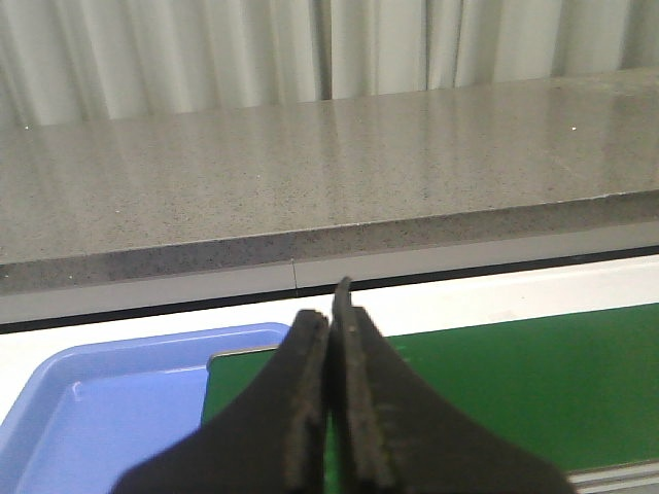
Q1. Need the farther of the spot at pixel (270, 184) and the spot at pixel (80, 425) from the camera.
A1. The spot at pixel (270, 184)

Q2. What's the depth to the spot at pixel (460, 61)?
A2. Approximately 117.3 cm

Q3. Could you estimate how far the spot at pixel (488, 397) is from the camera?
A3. Approximately 38.0 cm

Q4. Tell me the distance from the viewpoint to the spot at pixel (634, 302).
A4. Approximately 57.5 cm

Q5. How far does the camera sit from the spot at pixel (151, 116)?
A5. Approximately 116.3 cm

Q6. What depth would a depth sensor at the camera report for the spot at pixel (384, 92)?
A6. Approximately 119.4 cm

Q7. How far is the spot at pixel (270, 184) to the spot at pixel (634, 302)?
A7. Approximately 47.8 cm

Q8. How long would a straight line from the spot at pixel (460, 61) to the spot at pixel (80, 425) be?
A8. Approximately 104.6 cm

